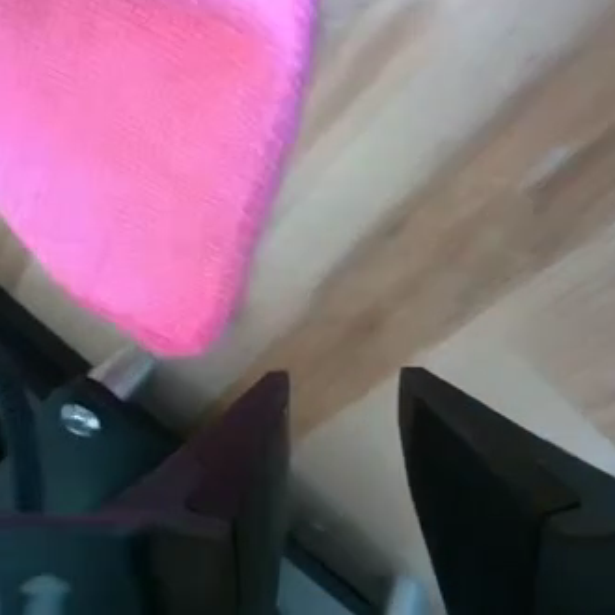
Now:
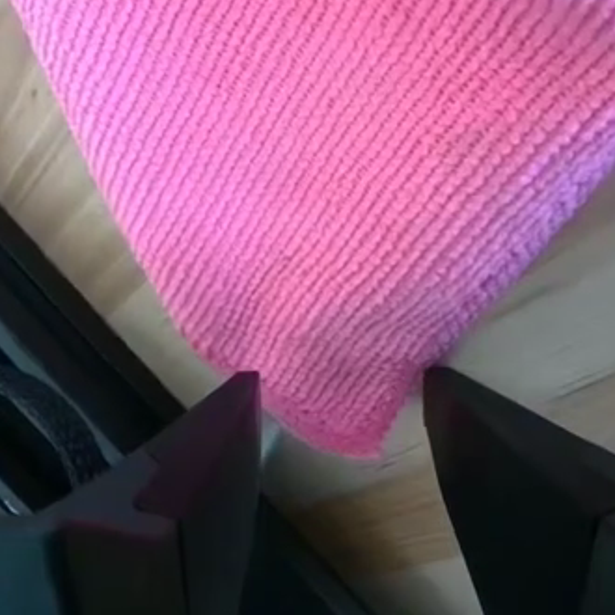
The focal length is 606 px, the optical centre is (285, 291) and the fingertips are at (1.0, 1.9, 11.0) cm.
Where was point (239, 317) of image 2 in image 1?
[100, 268]
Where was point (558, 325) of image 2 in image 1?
[304, 228]
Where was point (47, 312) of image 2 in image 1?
out of view
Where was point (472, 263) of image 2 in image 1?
[232, 195]
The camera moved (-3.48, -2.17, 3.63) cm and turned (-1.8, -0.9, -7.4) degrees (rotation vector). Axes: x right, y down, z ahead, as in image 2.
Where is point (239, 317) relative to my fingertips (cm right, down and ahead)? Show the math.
In image 1: (100, 268)
Lens distortion: small
Corrected for the turn = (100, 268) rotated by (1.8, 0.9, 7.4) degrees = (116, 226)
Shift in x = 116 - 239 = -123 px
Pixels from centre = 116 - 285 = -169 px
Depth = (focal length × move right - pixels from centre × move ahead) / shift = (606 × (-3.48) - (-169) × 3.63) / (-123) = (-2108.88 - (-613.47)) / (-123) = -1495.41 / (-123) = 12.2 cm
Right of the camera = (x - centre x) × depth / focal length = (239 - 285) × 12.2 / 606 = -0.9 cm
Down from the camera = (y - centre y) × depth / focal length = (317 - 291) × 12.2 / 606 = 0.5 cm
From the fingertips = (right, down, depth) - fingertips = (-0.9, 0.5, 12.2) - (1.0, 1.9, 11.0) = (-1.9, -1.4, 1.2) cm
If I closed now, would that point be between the fingertips? no
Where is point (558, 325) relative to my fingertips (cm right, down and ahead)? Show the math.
In image 1: (304, 228)
Lens distortion: small
Corrected for the turn = (304, 228) rotated by (1.8, 0.9, 7.4) degrees = (323, 212)
Shift in x = 323 - 558 = -235 px
Pixels from centre = 323 - 285 = 38 px
Depth = (focal length × move right - pixels from centre × move ahead) / shift = (606 × (-3.48) - 38 × 3.63) / (-235) = (-2108.88 - 137.94) / (-235) = -2246.82 / (-235) = 9.6 cm
Right of the camera = (x - centre x) × depth / focal length = (558 - 285) × 9.6 / 606 = 4.3 cm
Down from the camera = (y - centre y) × depth / focal length = (325 - 291) × 9.6 / 606 = 0.5 cm
From the fingertips = (right, down, depth) - fingertips = (4.3, 0.5, 9.6) - (1.0, 1.9, 11.0) = (3.3, -1.4, -1.4) cm
If I closed now, would that point be between the fingertips? maybe
